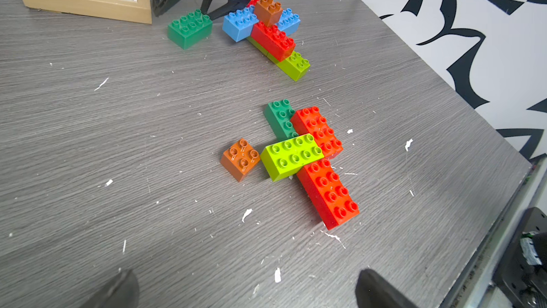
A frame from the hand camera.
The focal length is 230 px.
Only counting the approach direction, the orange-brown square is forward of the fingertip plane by 15.3 cm.
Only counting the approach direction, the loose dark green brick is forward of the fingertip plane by 30.2 cm.
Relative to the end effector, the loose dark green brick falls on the left.
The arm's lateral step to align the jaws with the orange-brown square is 0.4 cm left.
